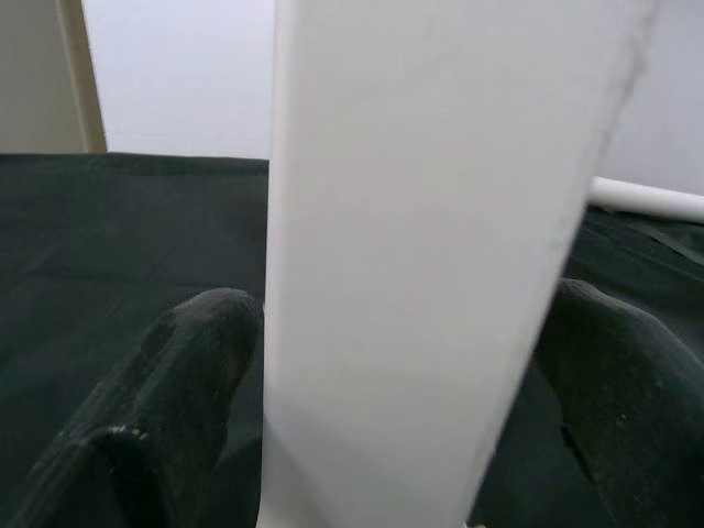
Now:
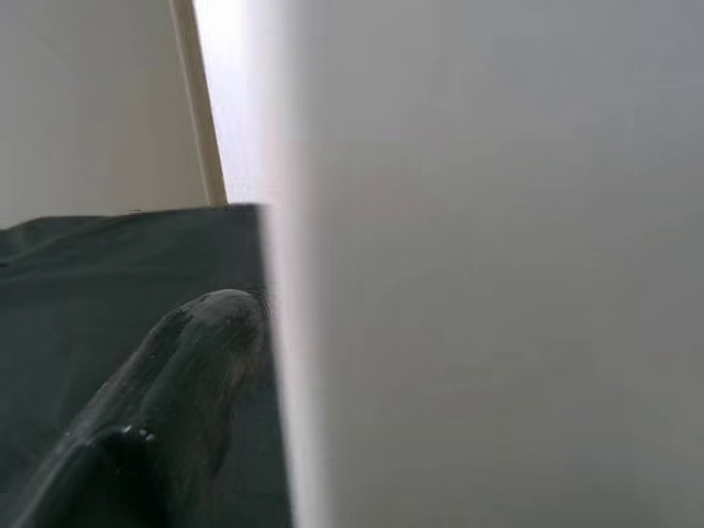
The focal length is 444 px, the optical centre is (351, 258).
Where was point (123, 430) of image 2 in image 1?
on the gripper
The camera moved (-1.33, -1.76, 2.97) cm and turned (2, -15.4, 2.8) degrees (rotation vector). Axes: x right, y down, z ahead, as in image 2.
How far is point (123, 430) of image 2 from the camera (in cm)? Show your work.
Same point in image 1: it moves with the camera, so can't triangulate
Depth by eye ≈ 5.6 cm
